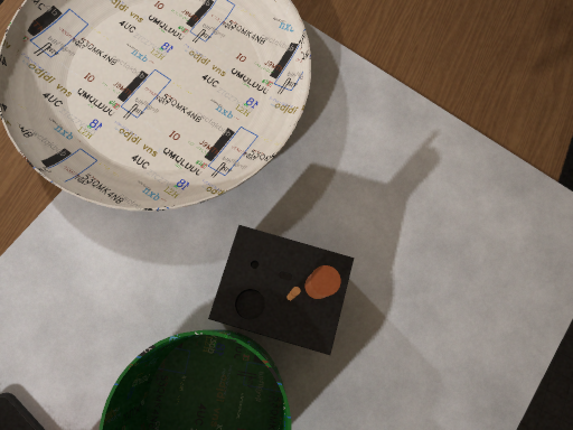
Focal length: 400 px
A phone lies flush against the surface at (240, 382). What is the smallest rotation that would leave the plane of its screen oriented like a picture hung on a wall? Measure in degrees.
90°
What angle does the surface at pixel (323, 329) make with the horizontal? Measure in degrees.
0°
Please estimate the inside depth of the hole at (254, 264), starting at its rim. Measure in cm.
1.0 centimetres
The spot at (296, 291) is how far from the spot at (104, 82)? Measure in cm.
29.6 centimetres
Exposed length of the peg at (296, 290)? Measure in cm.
6.6 centimetres
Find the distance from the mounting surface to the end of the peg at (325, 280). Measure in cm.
4.2 centimetres
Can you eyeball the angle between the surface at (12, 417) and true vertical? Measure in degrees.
90°
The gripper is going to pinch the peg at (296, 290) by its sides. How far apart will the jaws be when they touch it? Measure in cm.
0.5 centimetres
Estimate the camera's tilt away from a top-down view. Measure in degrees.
15°
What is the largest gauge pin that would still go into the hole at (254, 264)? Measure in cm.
0.6 centimetres
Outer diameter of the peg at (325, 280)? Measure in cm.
1.8 centimetres
